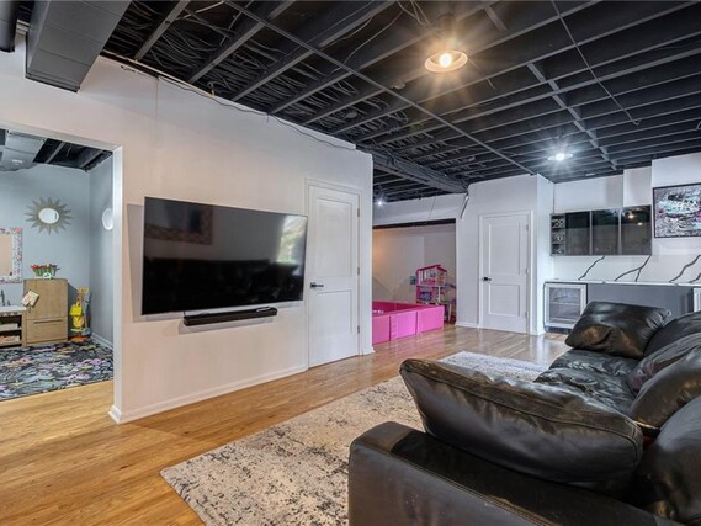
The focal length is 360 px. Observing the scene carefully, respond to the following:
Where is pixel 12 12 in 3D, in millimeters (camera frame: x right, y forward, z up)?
(-1868, 1969, 1383)

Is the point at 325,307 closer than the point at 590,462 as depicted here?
No

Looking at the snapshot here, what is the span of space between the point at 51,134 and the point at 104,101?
44cm

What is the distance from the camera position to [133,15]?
236 cm

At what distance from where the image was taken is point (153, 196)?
293 centimetres

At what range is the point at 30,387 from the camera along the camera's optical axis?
11.5ft

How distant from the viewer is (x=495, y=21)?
2.33 meters

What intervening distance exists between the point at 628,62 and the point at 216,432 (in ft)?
14.0

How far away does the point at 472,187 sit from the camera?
700 centimetres

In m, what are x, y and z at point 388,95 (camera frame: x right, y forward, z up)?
(0.38, 3.60, 1.68)

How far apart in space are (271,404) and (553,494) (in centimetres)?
267

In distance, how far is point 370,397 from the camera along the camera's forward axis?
3.25m

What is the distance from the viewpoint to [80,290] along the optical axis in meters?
5.79

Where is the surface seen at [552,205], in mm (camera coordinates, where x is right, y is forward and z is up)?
(3750, 6689, 1073)

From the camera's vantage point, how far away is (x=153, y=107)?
296 cm

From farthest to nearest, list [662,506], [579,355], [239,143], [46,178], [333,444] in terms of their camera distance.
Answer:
[46,178] → [239,143] → [579,355] → [333,444] → [662,506]

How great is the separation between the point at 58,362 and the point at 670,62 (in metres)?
7.00

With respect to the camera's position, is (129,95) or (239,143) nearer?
(129,95)

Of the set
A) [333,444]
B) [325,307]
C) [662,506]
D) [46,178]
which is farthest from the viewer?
[46,178]

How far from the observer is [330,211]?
4.42 metres

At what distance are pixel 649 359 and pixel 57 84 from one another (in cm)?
422

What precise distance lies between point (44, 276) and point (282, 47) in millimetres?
5320
